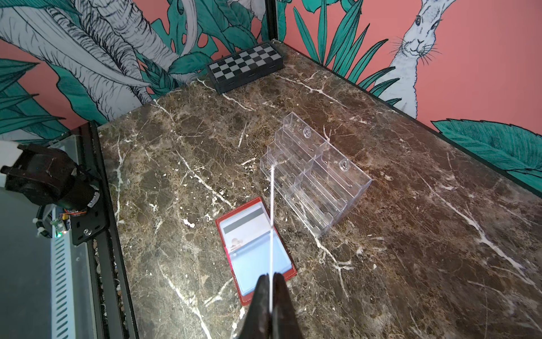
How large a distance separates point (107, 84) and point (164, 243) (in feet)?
1.73

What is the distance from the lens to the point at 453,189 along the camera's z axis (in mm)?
376

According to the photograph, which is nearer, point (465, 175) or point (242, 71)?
point (465, 175)

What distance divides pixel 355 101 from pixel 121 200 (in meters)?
0.65

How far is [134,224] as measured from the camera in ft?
1.37

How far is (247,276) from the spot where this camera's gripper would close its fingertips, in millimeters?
267

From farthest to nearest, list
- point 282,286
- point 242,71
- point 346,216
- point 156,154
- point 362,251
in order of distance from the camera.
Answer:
point 242,71 → point 156,154 → point 346,216 → point 362,251 → point 282,286

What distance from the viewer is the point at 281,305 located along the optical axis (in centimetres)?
7.1

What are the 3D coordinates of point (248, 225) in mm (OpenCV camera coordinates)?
(-39, 95, 377)

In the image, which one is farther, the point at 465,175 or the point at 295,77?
the point at 295,77

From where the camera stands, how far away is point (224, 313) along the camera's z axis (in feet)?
1.04

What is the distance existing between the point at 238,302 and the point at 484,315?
0.37m

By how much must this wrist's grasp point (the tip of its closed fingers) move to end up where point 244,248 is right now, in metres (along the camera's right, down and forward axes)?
(-0.045, 0.079, 0.261)

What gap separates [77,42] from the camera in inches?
19.70

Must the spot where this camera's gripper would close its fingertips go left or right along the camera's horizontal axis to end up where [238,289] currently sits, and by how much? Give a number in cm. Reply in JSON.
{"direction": "left", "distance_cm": 5.3}

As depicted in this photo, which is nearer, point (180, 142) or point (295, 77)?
point (180, 142)

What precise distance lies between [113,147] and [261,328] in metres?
0.68

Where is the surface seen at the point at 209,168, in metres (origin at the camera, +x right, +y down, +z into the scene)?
(-0.146, -0.013, 0.473)

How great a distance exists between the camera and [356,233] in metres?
0.36

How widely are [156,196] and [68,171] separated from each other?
161 millimetres

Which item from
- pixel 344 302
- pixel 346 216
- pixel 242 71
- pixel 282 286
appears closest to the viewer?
pixel 282 286

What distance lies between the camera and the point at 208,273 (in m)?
0.35

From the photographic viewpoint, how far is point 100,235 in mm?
413

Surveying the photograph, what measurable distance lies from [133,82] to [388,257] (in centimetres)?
82.9

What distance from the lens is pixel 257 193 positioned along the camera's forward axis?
423 millimetres

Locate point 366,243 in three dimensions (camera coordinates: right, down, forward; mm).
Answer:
(179, 117, 346)

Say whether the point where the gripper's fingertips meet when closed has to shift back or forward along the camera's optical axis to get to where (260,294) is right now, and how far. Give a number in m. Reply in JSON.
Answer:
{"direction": "back", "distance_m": 0.018}
